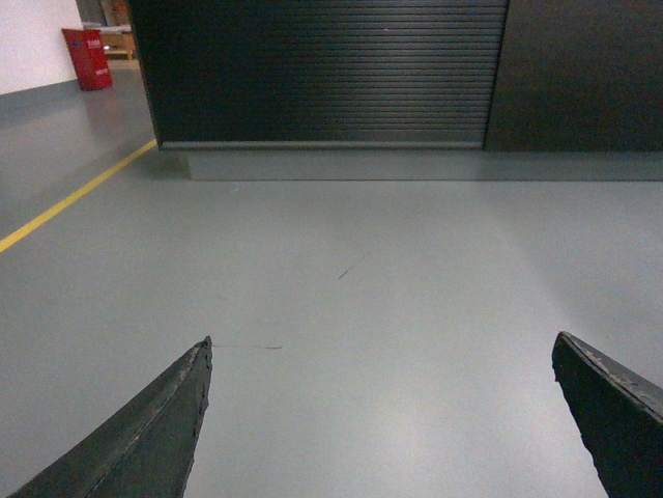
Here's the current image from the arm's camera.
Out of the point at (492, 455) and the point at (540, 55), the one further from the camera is the point at (540, 55).
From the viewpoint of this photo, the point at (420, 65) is 1.44 m away.
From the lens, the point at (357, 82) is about 1.48 m away.
